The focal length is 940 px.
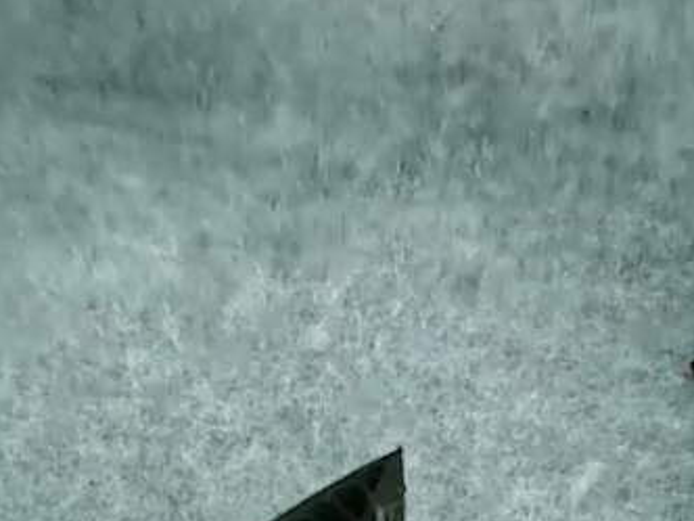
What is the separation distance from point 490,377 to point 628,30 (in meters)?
0.069

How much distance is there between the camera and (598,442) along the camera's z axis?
0.180 metres

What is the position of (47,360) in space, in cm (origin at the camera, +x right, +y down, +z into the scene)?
(-6.0, 2.1, 19.7)

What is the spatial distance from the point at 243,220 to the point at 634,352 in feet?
0.262

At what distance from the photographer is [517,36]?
176 mm

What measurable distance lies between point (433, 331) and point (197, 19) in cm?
7.3

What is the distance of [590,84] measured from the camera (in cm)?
17.4

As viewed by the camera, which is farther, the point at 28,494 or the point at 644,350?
the point at 28,494

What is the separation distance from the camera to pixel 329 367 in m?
0.187

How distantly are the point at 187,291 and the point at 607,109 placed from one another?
0.289ft

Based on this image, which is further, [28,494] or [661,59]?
[28,494]

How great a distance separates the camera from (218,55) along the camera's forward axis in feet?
0.608

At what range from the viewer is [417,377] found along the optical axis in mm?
185

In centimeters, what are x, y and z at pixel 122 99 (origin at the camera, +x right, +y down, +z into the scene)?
(-4.2, -3.0, 18.9)

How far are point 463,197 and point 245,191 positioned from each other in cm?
4.2

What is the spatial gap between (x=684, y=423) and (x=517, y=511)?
3.8cm

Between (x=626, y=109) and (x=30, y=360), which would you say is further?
(x=30, y=360)

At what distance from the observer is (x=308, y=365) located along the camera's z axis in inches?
7.41

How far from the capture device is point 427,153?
18.1 centimetres

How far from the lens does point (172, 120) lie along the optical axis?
0.616ft

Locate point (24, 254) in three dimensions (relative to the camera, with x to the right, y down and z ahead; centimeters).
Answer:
(-6.3, -0.1, 19.5)
